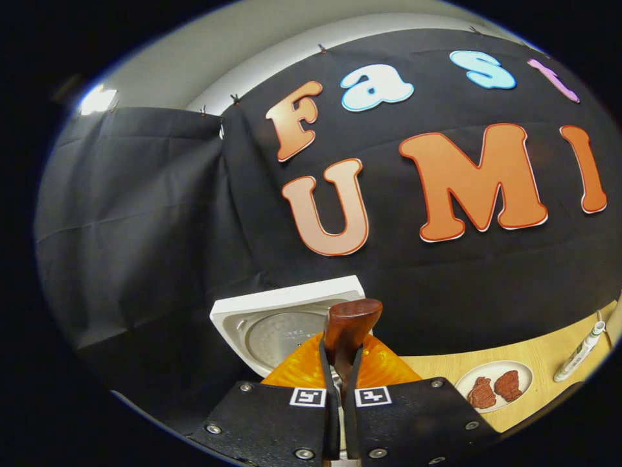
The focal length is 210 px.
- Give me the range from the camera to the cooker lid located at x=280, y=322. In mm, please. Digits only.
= 267
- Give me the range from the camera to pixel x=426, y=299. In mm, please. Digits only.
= 505
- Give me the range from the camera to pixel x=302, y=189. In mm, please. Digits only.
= 693
